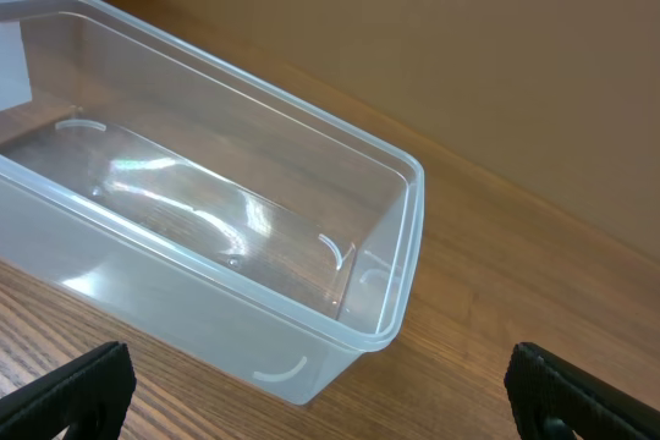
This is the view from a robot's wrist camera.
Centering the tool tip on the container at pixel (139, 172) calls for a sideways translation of 153 mm left.
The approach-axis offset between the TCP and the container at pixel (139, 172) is 240 mm.
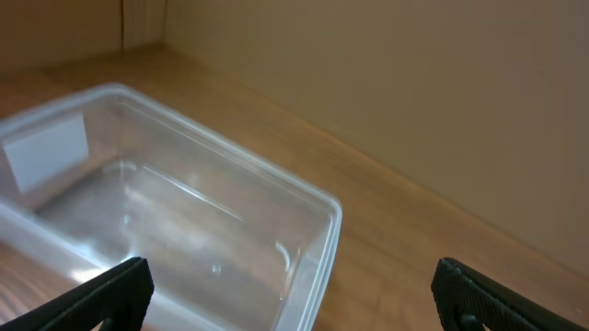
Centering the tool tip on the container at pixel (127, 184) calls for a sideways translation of 213 mm left.
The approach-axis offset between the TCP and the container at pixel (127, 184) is 255 mm.
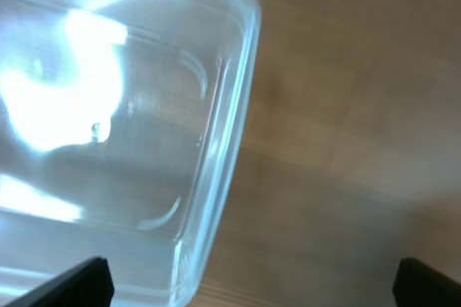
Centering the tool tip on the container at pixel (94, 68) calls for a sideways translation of 124 mm left.
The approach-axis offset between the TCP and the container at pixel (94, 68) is 181 mm.
